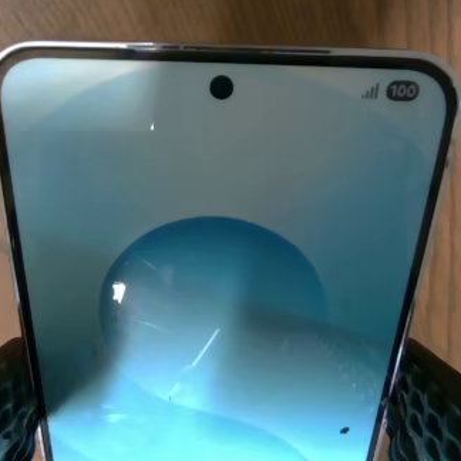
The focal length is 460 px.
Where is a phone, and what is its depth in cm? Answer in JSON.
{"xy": [222, 171], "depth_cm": 7.2}
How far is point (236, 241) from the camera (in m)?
0.08
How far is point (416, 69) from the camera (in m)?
0.07
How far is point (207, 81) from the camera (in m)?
0.07
